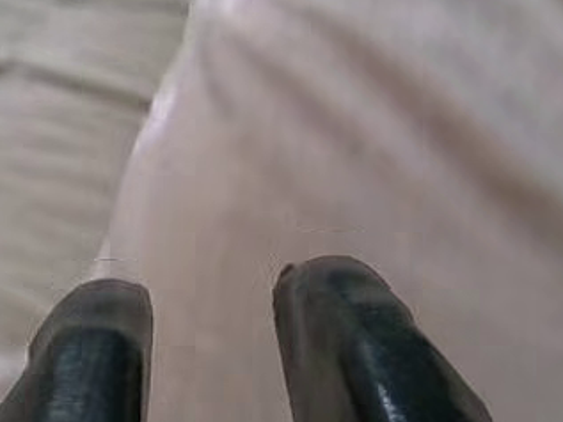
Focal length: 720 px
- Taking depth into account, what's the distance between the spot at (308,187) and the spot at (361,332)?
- around 4 inches
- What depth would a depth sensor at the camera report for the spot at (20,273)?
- around 11 inches
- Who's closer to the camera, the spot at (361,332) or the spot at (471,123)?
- the spot at (361,332)
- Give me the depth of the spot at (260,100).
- around 8 inches
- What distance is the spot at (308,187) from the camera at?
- around 7 inches
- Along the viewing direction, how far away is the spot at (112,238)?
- around 7 inches
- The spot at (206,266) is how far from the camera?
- around 7 inches
